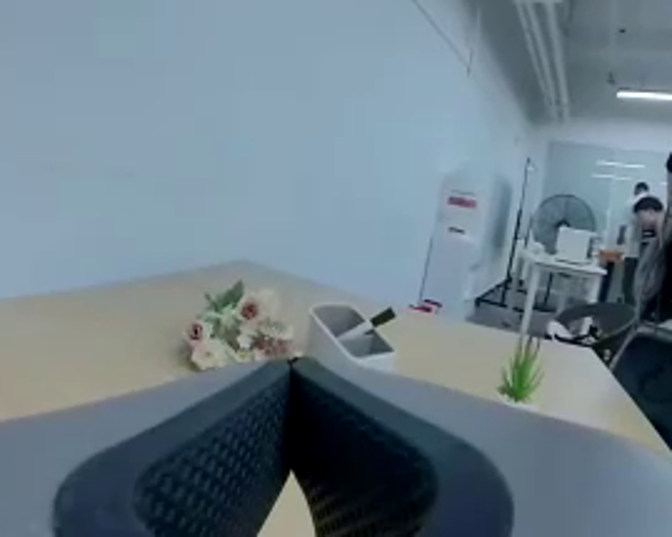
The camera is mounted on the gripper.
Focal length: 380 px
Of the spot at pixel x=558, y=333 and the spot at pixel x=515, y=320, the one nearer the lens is the spot at pixel x=558, y=333.
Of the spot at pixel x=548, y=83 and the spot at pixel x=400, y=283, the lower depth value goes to the spot at pixel x=400, y=283.
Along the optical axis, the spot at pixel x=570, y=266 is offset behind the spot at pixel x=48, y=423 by 9.2 ft.
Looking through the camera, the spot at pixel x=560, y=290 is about 11.6 ft away.
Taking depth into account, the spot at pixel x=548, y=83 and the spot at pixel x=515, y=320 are 9.2 ft apart.
